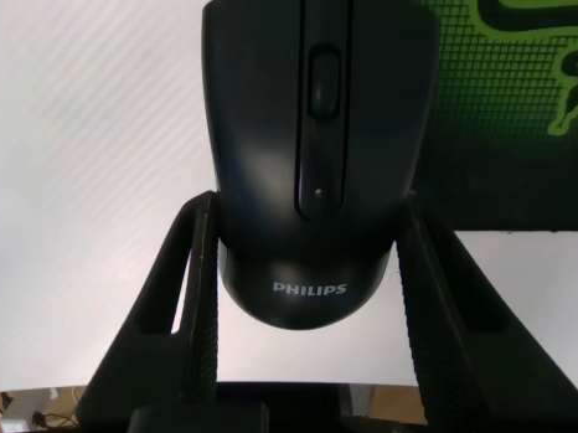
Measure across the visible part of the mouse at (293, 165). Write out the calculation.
Actual size ≈ 5.2 cm
Edges: (213, 165), (416, 165)
Size in the image = 416 − 213 = 203 px
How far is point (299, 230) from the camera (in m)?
0.101
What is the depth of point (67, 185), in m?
0.197
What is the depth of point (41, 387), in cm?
25.9
